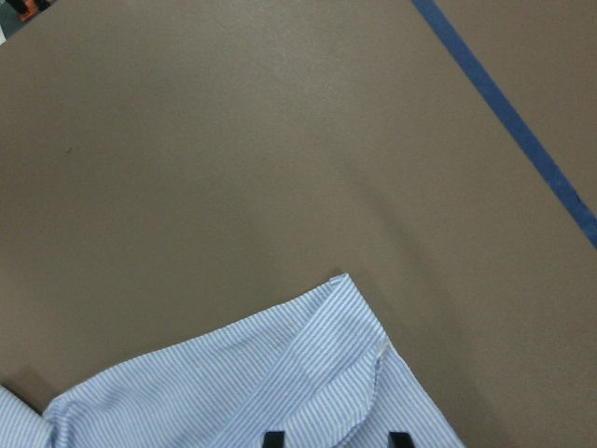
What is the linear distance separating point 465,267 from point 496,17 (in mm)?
140

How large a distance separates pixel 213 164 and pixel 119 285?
87mm

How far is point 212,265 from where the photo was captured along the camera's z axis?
24.3 centimetres

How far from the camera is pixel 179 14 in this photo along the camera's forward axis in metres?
0.253

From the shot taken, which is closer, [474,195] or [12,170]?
[474,195]

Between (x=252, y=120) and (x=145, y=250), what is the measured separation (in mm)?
96

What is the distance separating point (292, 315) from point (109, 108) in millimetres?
161

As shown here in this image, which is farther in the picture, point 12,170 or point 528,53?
point 12,170

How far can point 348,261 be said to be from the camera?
0.237 metres

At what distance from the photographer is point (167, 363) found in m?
0.239

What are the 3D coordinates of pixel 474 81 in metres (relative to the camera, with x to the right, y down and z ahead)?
(0.096, -0.078, 0.238)

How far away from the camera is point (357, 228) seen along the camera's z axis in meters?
0.238

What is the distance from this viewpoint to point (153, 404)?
9.42 inches

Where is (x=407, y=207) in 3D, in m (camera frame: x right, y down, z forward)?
(0.059, -0.008, 0.237)

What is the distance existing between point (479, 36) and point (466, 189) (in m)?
0.086

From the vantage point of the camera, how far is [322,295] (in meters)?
0.231

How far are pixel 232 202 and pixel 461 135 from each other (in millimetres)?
132

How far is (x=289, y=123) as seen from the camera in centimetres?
24.5

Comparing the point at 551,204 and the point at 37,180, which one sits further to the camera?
the point at 37,180

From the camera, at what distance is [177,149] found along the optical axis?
249 mm

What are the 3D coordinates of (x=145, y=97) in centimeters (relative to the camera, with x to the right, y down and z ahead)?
(-9.0, -7.3, 25.2)
